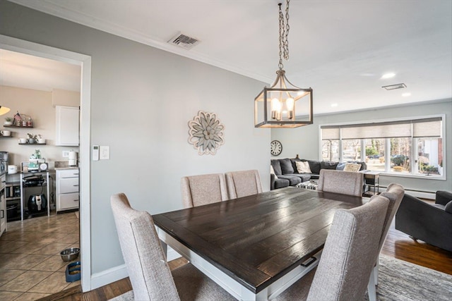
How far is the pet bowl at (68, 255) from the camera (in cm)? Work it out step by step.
Edge pixels: (60, 254), (79, 254)
True size ≈ 22.4 cm
Size in pixels = 79 - 60 = 19 px
Focal length ≈ 210 px
Depth = focal length · true size / size in pixels = 210 · 22.4 / 19 = 247.6 cm
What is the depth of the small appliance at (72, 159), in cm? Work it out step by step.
Edge pixels: (72, 150), (72, 166)
True size ≈ 34.1 cm
Size in pixels = 166 - 150 = 16 px
Depth = focal length · true size / size in pixels = 210 · 34.1 / 16 = 447.6 cm
